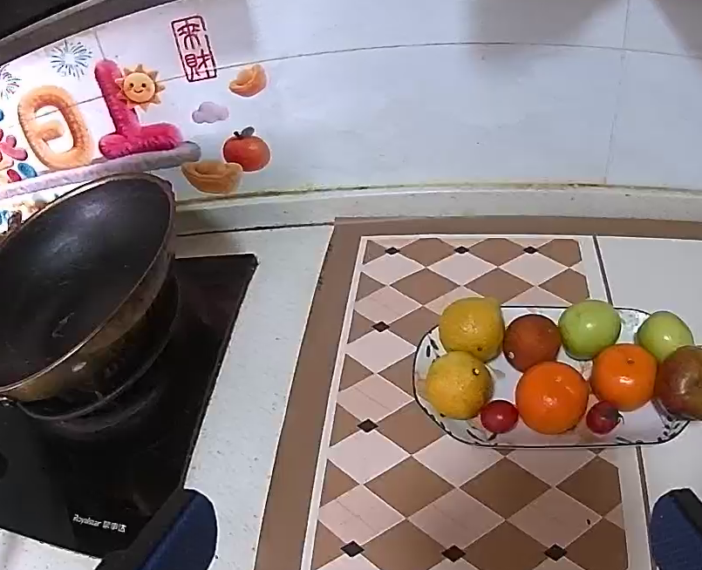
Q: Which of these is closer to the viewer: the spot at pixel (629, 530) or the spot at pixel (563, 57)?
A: spot at pixel (629, 530)
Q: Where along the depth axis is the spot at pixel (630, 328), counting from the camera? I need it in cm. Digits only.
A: 49.3
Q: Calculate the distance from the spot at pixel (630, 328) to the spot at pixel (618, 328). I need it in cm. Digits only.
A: 4.7
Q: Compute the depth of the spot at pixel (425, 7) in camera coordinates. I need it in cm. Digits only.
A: 50.3
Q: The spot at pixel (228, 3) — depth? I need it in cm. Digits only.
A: 52.4
